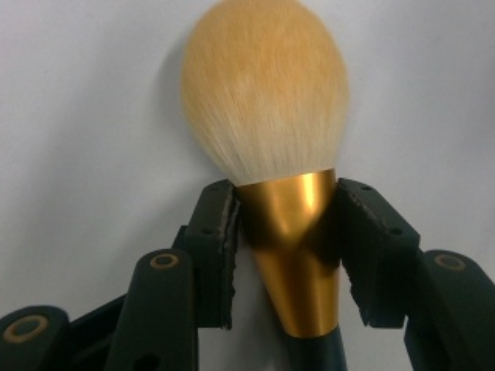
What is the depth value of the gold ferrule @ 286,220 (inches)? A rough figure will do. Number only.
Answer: 3
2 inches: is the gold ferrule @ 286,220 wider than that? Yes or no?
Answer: No
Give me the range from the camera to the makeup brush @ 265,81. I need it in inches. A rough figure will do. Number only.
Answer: 3
